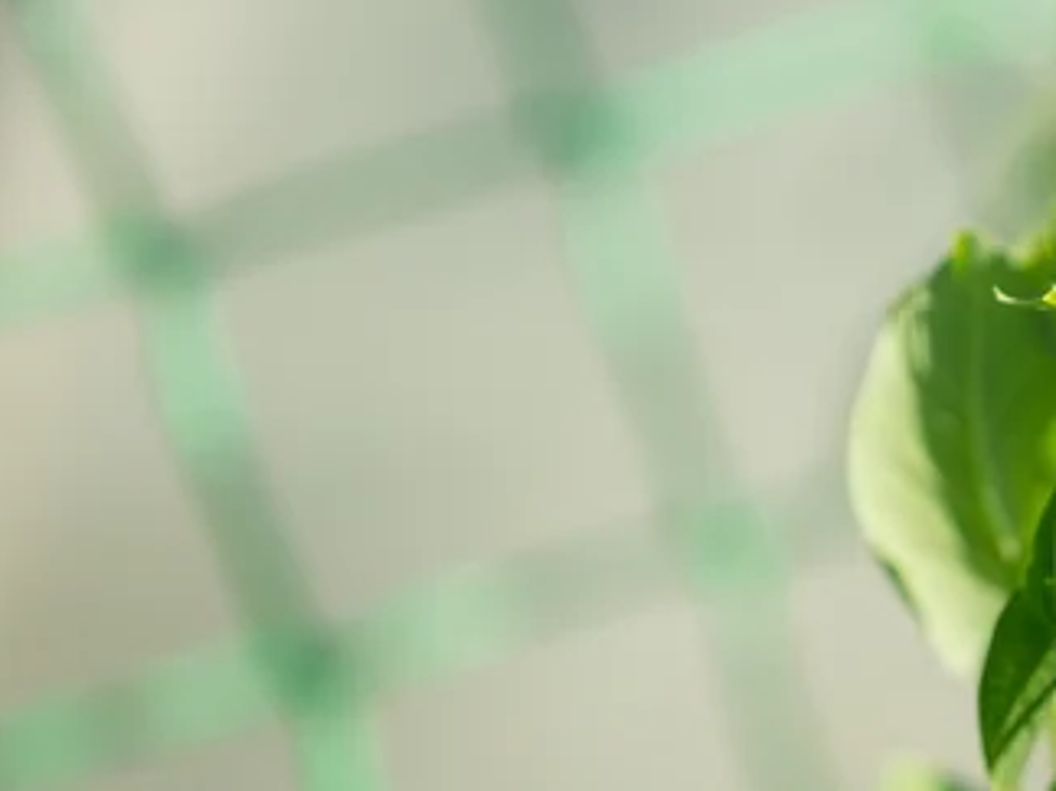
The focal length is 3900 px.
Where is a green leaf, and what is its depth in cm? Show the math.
Location: (959, 442)
Endpoints: (946, 661), (975, 240)
Size in pixels = √((975 - 946)² + (661 - 240)²) = 422 px
Actual size ≈ 4.2 cm
Depth = focal length · actual size / size in pixels = 3900 · 4.2 / 422 = 38.8 cm
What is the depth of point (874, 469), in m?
0.382
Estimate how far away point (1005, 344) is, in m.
0.380
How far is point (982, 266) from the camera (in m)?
0.378
